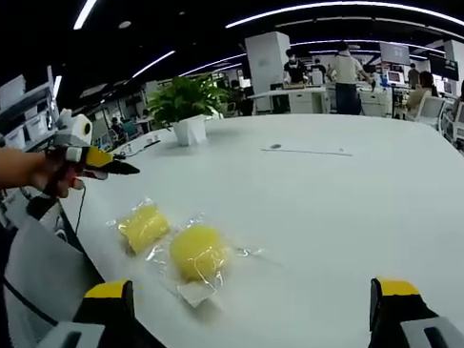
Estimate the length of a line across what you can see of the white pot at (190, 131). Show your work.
True span ≈ 14.0 cm
Opposite edges: (176, 136), (205, 127)
Apparent span = √((205 - 176)² + (136 - 127)²) = 30 px
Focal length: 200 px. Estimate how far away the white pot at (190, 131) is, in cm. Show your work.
Depth = focal length × true span / apparent span = 200 × 14.0 / 30 = 93.3 cm
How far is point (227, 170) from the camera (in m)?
0.553
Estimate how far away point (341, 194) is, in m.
0.363
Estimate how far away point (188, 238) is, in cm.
27.0
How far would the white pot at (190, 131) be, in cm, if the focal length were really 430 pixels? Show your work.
Depth = focal length × true span / apparent span = 430 × 14.0 / 30 = 200.7 cm
